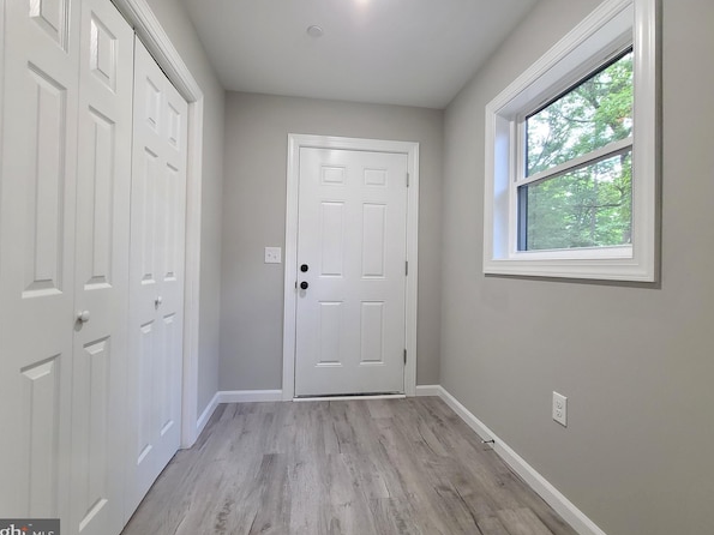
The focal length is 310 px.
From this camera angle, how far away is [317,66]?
2058 millimetres

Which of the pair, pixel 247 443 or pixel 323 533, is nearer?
pixel 323 533

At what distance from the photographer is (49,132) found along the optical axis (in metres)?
0.82

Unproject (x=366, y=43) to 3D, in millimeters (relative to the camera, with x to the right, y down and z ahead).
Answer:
(54, -1330, 1840)

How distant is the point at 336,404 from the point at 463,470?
41.1 inches

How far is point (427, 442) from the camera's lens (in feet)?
6.34

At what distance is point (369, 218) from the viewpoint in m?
2.57

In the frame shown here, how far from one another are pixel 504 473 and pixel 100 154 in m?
2.25

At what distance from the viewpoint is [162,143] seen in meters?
1.48

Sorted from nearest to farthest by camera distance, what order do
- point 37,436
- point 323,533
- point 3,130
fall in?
point 3,130 < point 37,436 < point 323,533

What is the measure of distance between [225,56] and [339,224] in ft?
4.43

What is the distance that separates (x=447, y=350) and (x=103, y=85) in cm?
252

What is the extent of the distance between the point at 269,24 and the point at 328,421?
245 centimetres

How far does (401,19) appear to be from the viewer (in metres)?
1.65

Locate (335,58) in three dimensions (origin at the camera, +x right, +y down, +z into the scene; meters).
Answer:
(-0.14, -1.33, 1.97)

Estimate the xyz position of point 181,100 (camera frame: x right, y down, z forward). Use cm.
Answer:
(-97, -93, 170)

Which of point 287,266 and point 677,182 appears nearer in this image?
point 677,182

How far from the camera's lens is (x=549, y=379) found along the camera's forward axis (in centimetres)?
150

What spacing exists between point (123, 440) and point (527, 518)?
167 centimetres

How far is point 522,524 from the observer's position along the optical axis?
1.33 meters

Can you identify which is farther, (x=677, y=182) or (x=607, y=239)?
(x=607, y=239)

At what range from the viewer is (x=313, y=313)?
2.51 m

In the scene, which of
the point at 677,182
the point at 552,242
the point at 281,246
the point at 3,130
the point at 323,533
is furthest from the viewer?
the point at 281,246
